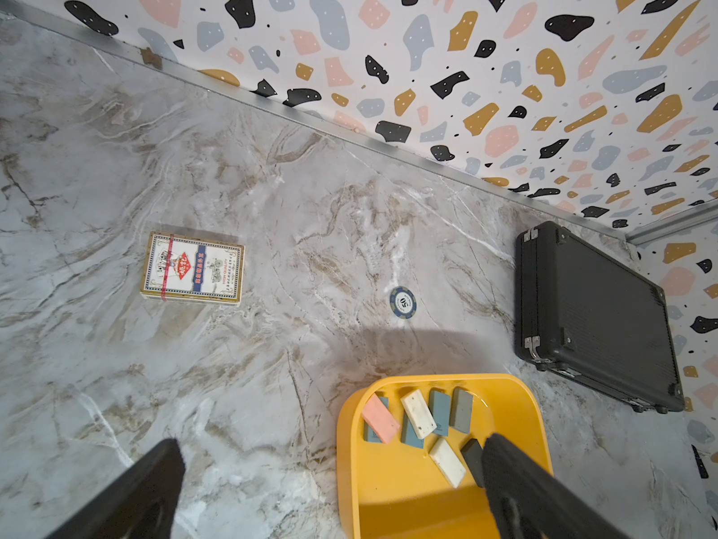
Prompt: Robot, how far are your fingertips from the round chip (millimeters)? A rough figure will do.
Response: The straight-line distance between the gripper tips and the round chip is 315 mm.

